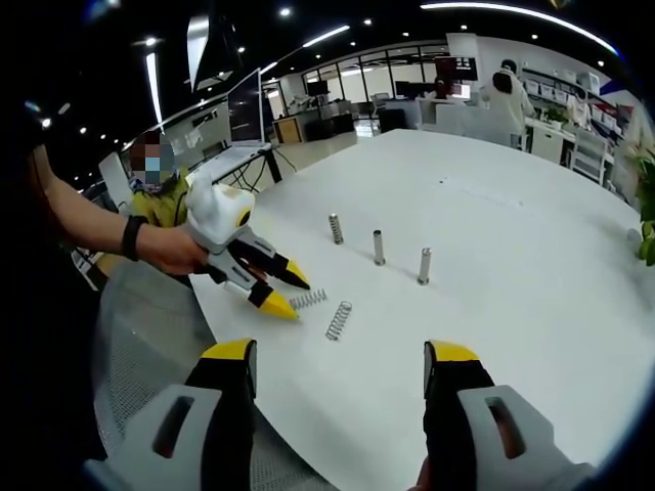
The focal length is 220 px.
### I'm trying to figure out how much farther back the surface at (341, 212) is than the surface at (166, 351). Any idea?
9.6 inches

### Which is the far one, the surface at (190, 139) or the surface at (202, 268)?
The surface at (190, 139)

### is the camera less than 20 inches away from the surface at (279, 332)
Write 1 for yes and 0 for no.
1

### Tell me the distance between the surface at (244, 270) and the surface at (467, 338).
11.1 inches

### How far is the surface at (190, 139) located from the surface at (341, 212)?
239.8 inches

